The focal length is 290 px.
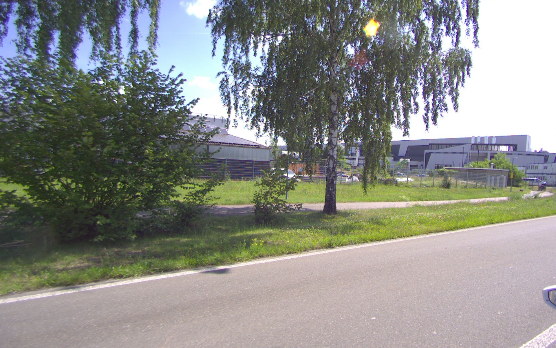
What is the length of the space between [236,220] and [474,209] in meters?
9.47

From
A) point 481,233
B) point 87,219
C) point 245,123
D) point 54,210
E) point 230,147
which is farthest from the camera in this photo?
point 230,147

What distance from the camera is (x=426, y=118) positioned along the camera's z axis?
10687 mm

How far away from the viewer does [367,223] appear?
25.8 feet

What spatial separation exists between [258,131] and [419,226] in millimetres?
6671

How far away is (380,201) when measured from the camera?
17732 millimetres

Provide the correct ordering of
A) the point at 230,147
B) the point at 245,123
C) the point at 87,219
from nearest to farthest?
1. the point at 87,219
2. the point at 245,123
3. the point at 230,147

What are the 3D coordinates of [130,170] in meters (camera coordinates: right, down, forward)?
(-3.06, -0.10, 5.83)

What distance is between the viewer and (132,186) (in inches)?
229

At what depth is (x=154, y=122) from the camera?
5.94 metres

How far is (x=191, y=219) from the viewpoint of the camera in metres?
7.85

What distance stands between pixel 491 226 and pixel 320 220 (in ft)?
16.8

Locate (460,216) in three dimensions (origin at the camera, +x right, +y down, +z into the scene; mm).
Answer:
(5962, 1274, 9434)

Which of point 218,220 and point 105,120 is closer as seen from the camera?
point 105,120

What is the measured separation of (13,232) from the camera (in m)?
5.56

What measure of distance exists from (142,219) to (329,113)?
7417 mm

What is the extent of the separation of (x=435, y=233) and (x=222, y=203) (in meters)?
8.95

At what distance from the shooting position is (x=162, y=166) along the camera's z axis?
6365 mm

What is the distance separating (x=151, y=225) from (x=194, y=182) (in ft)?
4.83

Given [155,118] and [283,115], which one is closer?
[155,118]

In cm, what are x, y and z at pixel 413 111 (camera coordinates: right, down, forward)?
(527, -245, 1125)

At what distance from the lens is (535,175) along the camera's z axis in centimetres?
7775
